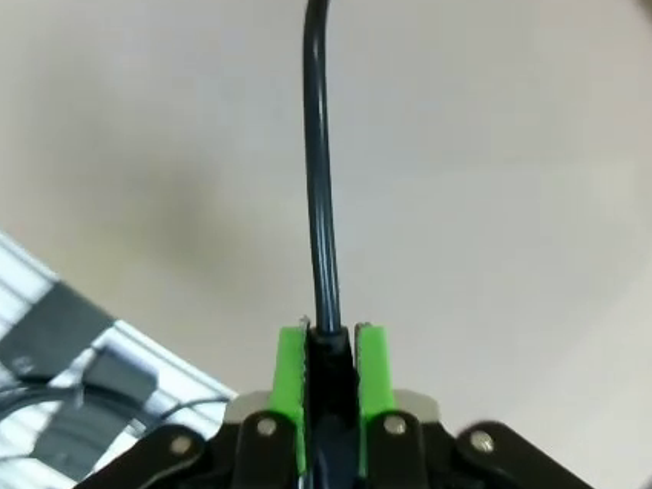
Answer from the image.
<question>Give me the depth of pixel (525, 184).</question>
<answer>36.2cm</answer>
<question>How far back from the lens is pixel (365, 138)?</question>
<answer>32.5cm</answer>
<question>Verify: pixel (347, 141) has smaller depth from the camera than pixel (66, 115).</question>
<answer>Nope</answer>
